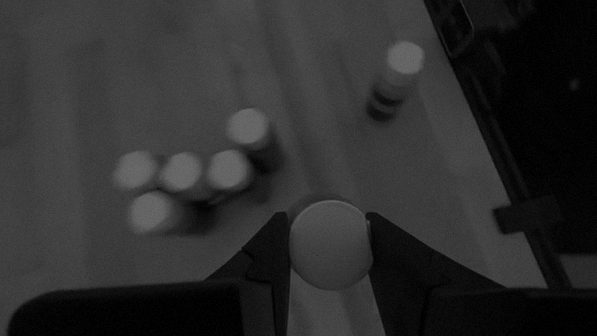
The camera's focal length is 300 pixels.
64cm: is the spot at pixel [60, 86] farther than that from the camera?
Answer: no
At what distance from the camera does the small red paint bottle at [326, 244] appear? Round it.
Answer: The small red paint bottle at [326, 244] sits about 9cm away.
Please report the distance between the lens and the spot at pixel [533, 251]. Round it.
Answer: It's 27cm away.
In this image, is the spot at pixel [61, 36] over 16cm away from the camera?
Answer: yes
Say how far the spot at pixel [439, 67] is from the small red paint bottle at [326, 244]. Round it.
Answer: 30cm or so.
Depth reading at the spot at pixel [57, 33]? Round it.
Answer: Looks like 37cm.
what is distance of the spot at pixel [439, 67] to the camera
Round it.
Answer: The spot at pixel [439, 67] sits about 32cm away.
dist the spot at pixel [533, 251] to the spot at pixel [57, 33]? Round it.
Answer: roughly 57cm
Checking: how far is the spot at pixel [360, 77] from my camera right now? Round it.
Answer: Depth: 32cm.
